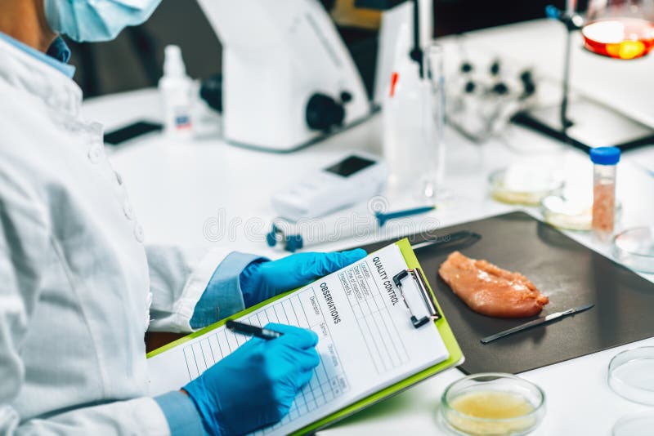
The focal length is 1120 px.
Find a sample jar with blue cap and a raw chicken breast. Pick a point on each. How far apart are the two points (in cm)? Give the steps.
Sample jar with blue cap: at (604, 189), depth ≈ 130.4 cm
Raw chicken breast: at (491, 287), depth ≈ 120.5 cm
Difference across the image ≈ 18.2 cm
Depth difference = 130.4 - 120.5 = 9.9 cm
Straight-line distance = √(difference across the image² + depth difference²) = √(18.2² + 9.9²) = 20.7 cm
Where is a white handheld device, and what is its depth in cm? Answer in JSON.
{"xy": [333, 187], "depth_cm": 143.1}
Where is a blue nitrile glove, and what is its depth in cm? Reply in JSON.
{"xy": [290, 273], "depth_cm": 120.6}
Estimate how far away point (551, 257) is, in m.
1.288
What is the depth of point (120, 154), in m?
1.659
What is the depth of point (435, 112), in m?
1.461
